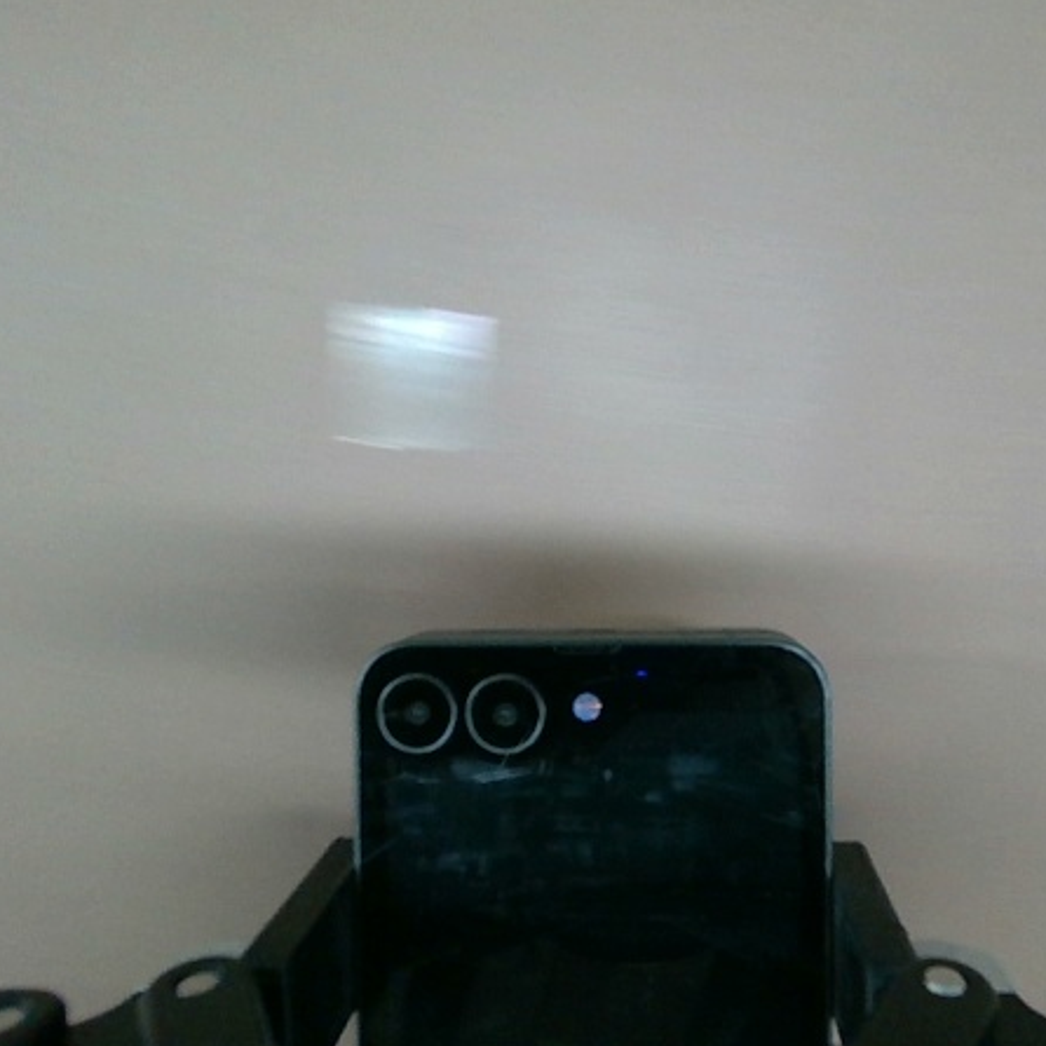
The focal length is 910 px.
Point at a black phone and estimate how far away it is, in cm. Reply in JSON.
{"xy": [592, 824], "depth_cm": 13.2}
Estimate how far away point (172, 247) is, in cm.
19.2
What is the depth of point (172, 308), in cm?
19.3
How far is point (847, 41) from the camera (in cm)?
19.8
